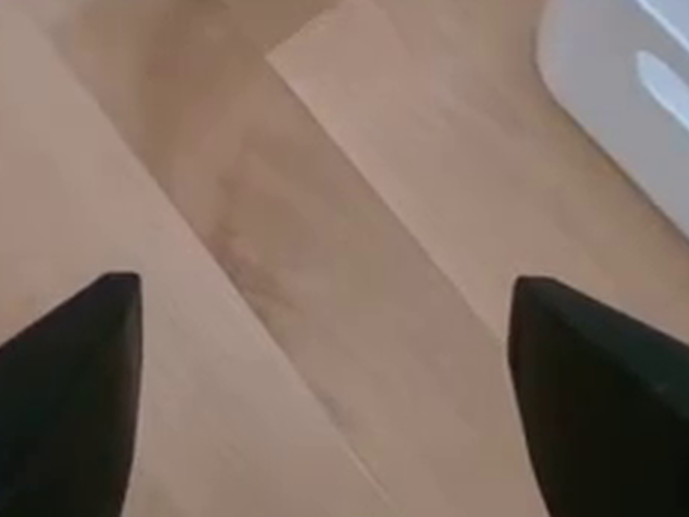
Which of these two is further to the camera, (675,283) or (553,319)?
(675,283)

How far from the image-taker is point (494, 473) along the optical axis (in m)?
0.260

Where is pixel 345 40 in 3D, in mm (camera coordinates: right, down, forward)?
(0, -66, 290)

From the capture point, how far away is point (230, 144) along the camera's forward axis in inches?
11.07

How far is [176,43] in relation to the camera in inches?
11.37

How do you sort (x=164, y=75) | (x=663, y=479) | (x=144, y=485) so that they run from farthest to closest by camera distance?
(x=164, y=75) > (x=144, y=485) > (x=663, y=479)

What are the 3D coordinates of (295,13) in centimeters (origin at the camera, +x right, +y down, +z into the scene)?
(-1.5, -7.6, 29.2)

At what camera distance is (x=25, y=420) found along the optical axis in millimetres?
70

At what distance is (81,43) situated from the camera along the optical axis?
288 mm

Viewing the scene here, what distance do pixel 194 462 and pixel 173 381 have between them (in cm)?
2.2

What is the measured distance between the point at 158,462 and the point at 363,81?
0.404 ft

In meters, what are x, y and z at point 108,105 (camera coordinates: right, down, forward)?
(-0.071, -0.046, 0.283)

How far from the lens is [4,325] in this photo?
26.6 centimetres

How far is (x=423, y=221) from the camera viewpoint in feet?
0.906

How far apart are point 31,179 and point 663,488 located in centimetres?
23.2

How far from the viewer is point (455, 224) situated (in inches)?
10.87

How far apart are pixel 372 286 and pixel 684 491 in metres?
0.194

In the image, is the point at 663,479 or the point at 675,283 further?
the point at 675,283

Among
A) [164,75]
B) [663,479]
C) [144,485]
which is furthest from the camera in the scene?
[164,75]

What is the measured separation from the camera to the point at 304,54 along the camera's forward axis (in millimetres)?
288

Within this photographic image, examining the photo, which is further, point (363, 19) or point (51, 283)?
point (363, 19)
